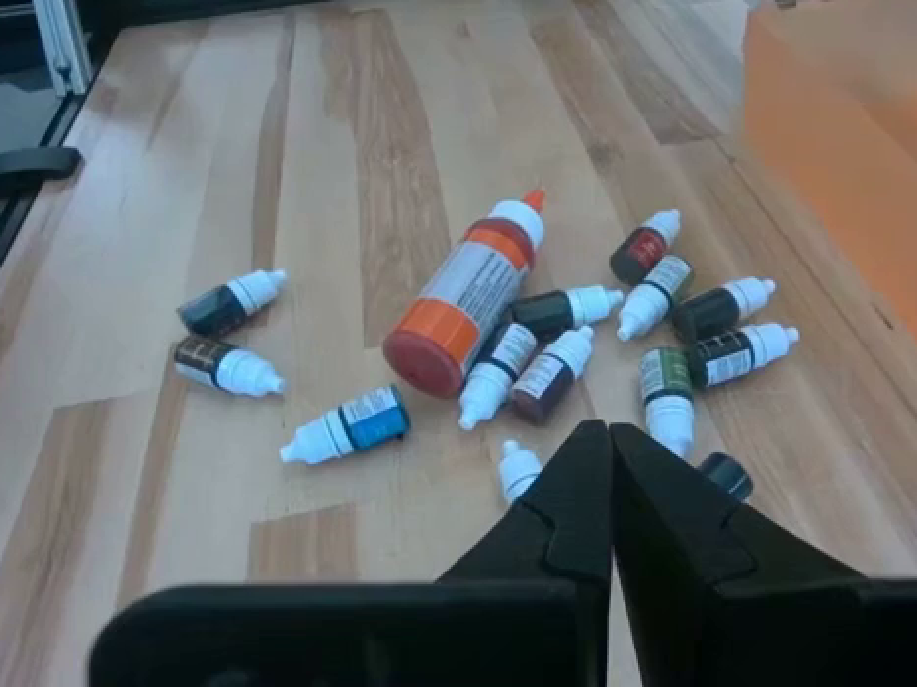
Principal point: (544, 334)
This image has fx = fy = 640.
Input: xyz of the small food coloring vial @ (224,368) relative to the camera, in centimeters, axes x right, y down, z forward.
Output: (-12.9, 1.4, 25.8)
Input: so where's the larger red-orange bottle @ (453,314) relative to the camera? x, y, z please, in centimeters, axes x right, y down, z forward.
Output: (-3.6, -0.8, 25.2)
